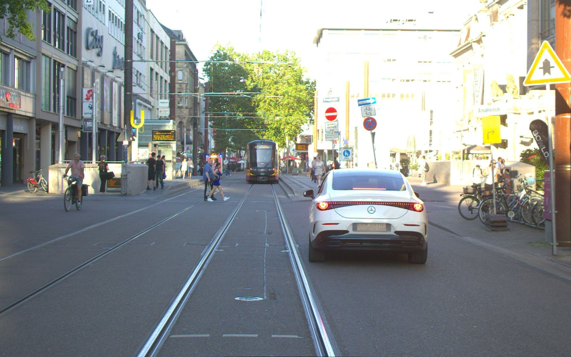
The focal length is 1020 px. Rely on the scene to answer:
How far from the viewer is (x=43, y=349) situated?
8.25 m

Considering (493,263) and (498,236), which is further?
(498,236)

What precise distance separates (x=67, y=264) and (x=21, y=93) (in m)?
39.5

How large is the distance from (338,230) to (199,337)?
19.1ft

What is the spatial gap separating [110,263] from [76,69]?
5479 centimetres

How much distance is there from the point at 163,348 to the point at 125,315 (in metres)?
1.90

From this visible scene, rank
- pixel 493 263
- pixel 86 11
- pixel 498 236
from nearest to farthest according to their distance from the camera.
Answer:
pixel 493 263 < pixel 498 236 < pixel 86 11

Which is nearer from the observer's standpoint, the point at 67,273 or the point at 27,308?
the point at 27,308

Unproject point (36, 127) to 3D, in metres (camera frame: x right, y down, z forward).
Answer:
(-14.28, -2.71, 58.84)

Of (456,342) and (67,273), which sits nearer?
(456,342)

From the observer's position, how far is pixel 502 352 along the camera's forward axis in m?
8.58

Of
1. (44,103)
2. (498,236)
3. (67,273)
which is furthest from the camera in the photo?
(44,103)

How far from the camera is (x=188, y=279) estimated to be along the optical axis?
13470 mm

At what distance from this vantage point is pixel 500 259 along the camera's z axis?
17.0 m

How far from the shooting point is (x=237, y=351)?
329 inches

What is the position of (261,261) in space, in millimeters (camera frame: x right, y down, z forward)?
(-342, 1353, 15988)

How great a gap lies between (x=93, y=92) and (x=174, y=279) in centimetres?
6140

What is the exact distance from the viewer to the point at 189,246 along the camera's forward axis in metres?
18.8

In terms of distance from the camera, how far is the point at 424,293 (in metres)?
12.3

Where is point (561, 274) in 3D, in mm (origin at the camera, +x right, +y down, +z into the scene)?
(4078, 1457, 14979)

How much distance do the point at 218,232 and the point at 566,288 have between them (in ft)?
34.8

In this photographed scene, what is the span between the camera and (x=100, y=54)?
78.7m

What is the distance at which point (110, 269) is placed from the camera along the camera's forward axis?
1466cm
